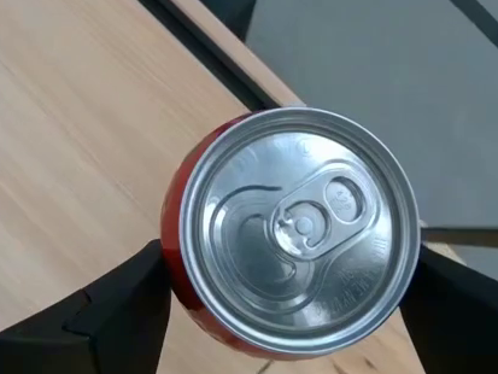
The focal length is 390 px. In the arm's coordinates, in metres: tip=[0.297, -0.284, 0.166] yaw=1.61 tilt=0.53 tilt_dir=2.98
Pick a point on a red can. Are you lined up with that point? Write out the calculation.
Red can: pixel (289, 233)
Going straight down, the gripper lands at: (289, 255)
Error right in the image ≈ -0.005 m
Error up in the image ≈ 0.005 m
Image right, in the arm's axes = (cos(yaw), sin(yaw)) = (cos(1.61), sin(1.61)) = (-0.039, 0.999)
Image up, in the arm's axes = (-sin(yaw), cos(yaw)) = (-0.999, -0.039)
Move = error right * image right + error up * image up = -0.005 * (-0.039, 0.999) + 0.005 * (-0.999, -0.039) = (-0.005, -0.005) m
New position = tip + move = (0.297, -0.284) + (-0.005, -0.005) = (0.292, -0.289) m
Length of the move = sqrt((-0.005)^2 + (-0.005)^2) = 0.007 m
Lined up (within 0.02 m)? 0.007 < 0.02, so yes
